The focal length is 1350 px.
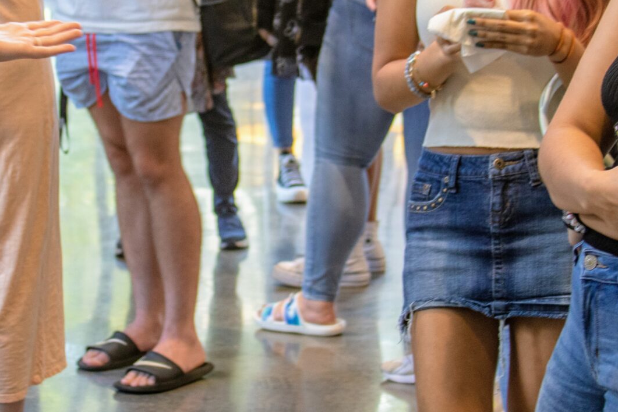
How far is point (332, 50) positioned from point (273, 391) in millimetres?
998

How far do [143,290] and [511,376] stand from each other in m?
1.90

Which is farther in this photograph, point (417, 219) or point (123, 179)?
point (123, 179)

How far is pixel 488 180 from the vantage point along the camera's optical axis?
7.34ft

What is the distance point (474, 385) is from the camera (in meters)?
2.22

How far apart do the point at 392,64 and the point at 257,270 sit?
8.54 feet

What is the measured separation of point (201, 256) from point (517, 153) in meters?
2.87

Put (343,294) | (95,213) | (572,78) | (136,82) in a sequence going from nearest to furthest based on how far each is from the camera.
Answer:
(572,78) → (136,82) → (343,294) → (95,213)

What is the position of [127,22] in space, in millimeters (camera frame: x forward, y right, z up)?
(3708, -503, 506)

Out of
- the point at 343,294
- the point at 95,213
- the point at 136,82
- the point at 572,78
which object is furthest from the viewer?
the point at 95,213

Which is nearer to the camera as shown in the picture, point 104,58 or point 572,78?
point 572,78

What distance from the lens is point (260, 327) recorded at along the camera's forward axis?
14.4 ft

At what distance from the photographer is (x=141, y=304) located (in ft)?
13.3

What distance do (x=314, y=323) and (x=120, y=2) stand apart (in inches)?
49.2

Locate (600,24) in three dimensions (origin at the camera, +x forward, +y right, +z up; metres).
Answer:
(1.93, 0.42, 0.26)

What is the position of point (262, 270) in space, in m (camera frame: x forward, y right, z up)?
(4.99, -0.17, -0.23)

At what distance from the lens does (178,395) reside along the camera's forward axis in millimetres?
3847

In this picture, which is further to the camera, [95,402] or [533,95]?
[95,402]

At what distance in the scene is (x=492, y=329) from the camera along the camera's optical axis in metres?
2.25

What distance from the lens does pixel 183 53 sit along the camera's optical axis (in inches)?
148

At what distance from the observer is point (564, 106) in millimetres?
1923

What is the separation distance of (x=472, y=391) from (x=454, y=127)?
1.44ft

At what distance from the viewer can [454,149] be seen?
2299 mm
